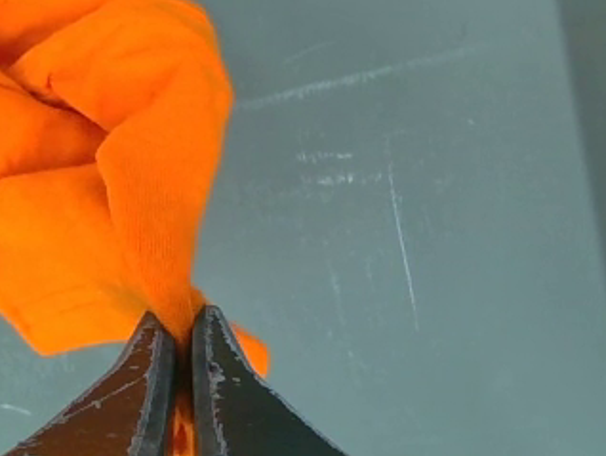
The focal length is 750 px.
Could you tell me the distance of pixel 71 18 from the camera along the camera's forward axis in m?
0.23

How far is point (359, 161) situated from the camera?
272 millimetres

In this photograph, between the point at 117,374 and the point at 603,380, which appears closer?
the point at 117,374

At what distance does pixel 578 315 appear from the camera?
0.29m

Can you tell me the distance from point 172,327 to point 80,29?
126 millimetres

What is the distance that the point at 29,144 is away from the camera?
0.21 m

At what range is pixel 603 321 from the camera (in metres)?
0.29

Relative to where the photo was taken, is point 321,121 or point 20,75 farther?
point 321,121

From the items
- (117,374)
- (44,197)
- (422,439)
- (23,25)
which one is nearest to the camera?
(117,374)

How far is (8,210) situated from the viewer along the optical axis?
20.4cm

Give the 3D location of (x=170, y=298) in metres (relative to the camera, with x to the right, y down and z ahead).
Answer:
(-0.024, 0.013, 0.134)

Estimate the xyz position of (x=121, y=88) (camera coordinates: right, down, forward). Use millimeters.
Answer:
(-55, -42, 219)

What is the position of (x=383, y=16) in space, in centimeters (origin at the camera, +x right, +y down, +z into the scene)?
(2.8, -7.4, 26.7)

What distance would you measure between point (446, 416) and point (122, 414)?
0.22 metres

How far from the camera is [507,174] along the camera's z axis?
0.28 m

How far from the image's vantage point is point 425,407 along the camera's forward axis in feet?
0.94

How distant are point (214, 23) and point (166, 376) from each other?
0.588 feet

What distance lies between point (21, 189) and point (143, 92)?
4.6 cm

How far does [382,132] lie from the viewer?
0.893ft

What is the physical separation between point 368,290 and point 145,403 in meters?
0.19

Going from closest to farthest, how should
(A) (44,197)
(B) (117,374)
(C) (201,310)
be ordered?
(B) (117,374), (C) (201,310), (A) (44,197)

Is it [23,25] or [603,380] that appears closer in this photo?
[23,25]

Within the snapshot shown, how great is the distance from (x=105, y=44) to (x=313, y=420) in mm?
156
